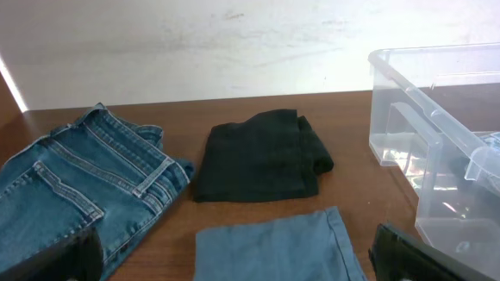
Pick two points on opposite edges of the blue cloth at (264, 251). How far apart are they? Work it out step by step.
Actual size ≈ 13.2 cm
Opposite edges: (197, 253), (352, 250)
Size in the image = √((352 - 197)² + (253 - 250)²) = 155 px
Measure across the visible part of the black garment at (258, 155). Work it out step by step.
Actual size ≈ 18.1 cm
Opposite edges: (204, 155), (329, 155)
Size in the image = 329 - 204 = 125 px
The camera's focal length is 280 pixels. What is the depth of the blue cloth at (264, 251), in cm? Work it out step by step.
Depth = focal length × actual size / size in the image = 280 × 13.2 / 155 = 23.8 cm
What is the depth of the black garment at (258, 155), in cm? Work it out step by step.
Depth = focal length × actual size / size in the image = 280 × 18.1 / 125 = 40.5 cm
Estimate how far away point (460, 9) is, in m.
0.52
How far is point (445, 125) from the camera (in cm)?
21.7
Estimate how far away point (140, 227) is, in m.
0.30
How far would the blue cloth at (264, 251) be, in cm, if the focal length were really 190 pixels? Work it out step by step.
Depth = focal length × actual size / size in the image = 190 × 13.2 / 155 = 16.2 cm
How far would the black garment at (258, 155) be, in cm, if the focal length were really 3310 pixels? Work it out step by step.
Depth = focal length × actual size / size in the image = 3310 × 18.1 / 125 = 479.3 cm
